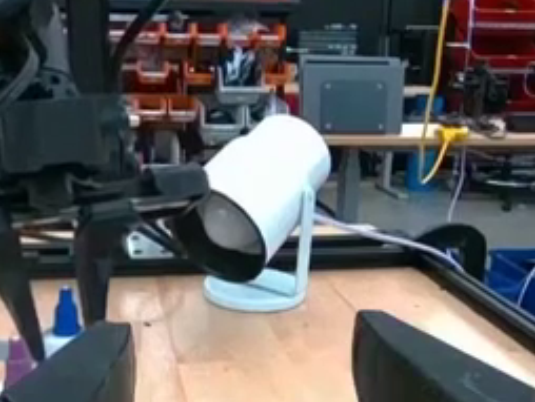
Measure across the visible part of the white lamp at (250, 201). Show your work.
Real span ≈ 18.0 cm
Opposite edges: (230, 309), (266, 118)
Span in pixels = √((266 - 230)² + (309 - 118)²) = 194 px
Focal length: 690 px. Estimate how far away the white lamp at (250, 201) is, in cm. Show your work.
Depth = focal length · real span / span in pixels = 690 · 18.0 / 194 = 64.0 cm
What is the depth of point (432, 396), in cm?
8.0
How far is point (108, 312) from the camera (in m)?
0.621
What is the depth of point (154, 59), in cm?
213.0
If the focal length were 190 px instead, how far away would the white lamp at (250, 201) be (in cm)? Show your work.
Depth = focal length · real span / span in pixels = 190 · 18.0 / 194 = 17.6 cm
